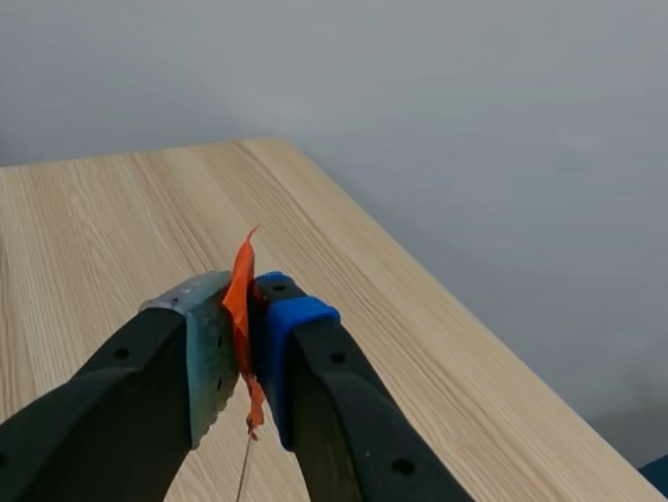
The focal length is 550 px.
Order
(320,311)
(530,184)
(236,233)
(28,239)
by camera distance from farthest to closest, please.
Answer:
(530,184), (236,233), (28,239), (320,311)

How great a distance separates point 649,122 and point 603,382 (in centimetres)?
52.4

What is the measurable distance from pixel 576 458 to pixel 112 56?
723mm

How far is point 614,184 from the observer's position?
0.81 metres

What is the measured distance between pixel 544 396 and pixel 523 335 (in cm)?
52.0

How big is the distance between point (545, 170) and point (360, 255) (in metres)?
0.35

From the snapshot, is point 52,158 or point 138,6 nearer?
point 138,6

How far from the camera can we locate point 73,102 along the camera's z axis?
2.540 feet

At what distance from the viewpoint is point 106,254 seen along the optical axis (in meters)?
0.53

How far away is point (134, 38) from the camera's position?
28.49 inches

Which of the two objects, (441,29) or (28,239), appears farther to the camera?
(441,29)

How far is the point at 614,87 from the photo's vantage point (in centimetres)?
72.7

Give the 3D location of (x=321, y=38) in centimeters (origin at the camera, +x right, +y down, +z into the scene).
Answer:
(-1.7, -27.5, 72.1)

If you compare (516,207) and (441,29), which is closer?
(441,29)

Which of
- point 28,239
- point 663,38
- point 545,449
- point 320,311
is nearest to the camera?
point 320,311

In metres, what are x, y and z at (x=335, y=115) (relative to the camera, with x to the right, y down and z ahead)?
(0.001, -0.190, 0.779)

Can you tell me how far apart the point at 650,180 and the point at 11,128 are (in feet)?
3.07

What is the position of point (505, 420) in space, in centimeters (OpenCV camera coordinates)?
(14.2, 14.2, 45.7)

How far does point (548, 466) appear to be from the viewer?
0.43 metres

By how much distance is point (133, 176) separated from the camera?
0.66 meters

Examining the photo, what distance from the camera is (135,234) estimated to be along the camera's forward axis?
56.7 cm

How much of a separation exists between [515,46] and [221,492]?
0.62 m

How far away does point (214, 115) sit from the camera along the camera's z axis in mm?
788
